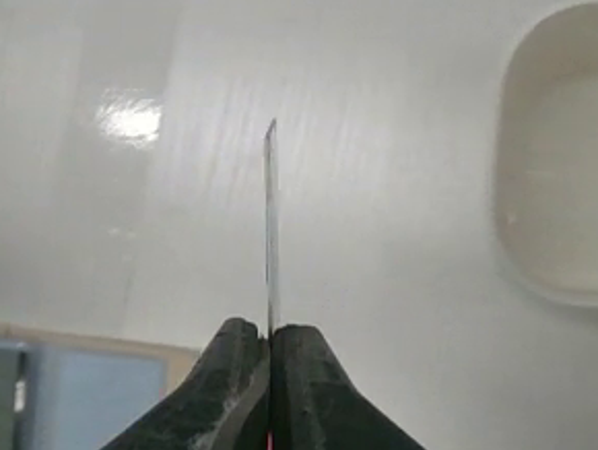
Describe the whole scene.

Dark gripper jaws reach in from the bottom, with a thin, pale, blade-like object extending from between them over a shiny whitish surface. Part of a rounded off-white dish is at the right edge. A light blue panel with a tan border is in the bottom left corner.

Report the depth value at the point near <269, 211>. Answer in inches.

around 14.5 in

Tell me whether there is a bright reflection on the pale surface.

Yes, at the upper left.

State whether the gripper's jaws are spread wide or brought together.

The jaws are brought together.

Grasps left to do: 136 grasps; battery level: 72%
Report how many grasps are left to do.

There are 136 grasps left to do.

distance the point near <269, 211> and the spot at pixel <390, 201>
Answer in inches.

around 2.2 in

